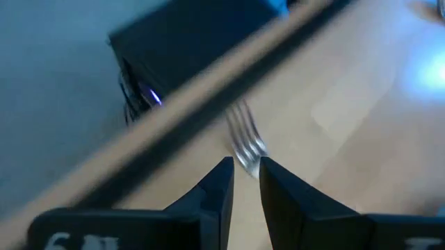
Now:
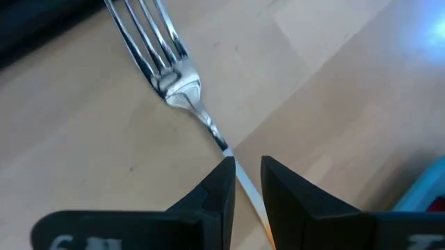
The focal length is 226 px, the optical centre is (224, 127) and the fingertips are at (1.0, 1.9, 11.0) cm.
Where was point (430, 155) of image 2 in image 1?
[440, 198]
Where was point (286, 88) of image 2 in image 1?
[322, 160]
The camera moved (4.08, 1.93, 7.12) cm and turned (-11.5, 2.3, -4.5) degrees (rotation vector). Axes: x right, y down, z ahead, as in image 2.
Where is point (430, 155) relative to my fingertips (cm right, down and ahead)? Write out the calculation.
In image 1: (440, 198)
Lens distortion: small
With the camera's turn undone = (440, 198) rotated by (11.5, -2.3, 4.5) degrees = (410, 164)
Disparity in x = 410 - 430 = -20 px
Pixels from centre = 410 - 224 = 186 px
Depth = (focal length * move right - pixels from centre * move ahead) / disparity = (226 * 4.08 - 186 * 7.12) / (-20) = (922.08 - 1324.32) / (-20) = -402.24 / (-20) = 20.1 cm
Right of the camera ≈ 18.6 cm
Down from the camera ≈ 2.5 cm
Offset = (right, down, depth) - fingertips = (18.6, 2.5, 20.1) - (1.0, 1.9, 11.0) = (17.6, 0.6, 9.1) cm
Is that point where the fingertips would close? no
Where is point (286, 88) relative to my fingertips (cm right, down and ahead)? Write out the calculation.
In image 1: (322, 160)
Lens distortion: small
With the camera's turn undone = (322, 160) rotated by (11.5, -2.3, 4.5) degrees = (309, 121)
Disparity in y = 121 - 88 = 33 px
Pixels from centre = 121 - 127 = -6 px
Depth = (focal length * move down - pixels from centre * move ahead) / disparity = (226 * 1.93 - (-6) * 7.12) / 33 = (436.18 - (-42.72)) / 33 = 478.9 / 33 = 14.5 cm
Right of the camera = (x - centre x) * depth / focal length = (286 - 224) * 14.5 / 226 = 4.0 cm
Down from the camera = (y - centre y) * depth / focal length = (88 - 127) * 14.5 / 226 = -2.5 cm
Offset = (right, down, depth) - fingertips = (4.0, -2.5, 14.5) - (1.0, 1.9, 11.0) = (3.0, -4.4, 3.5) cm
Is that point where the fingertips would close? no
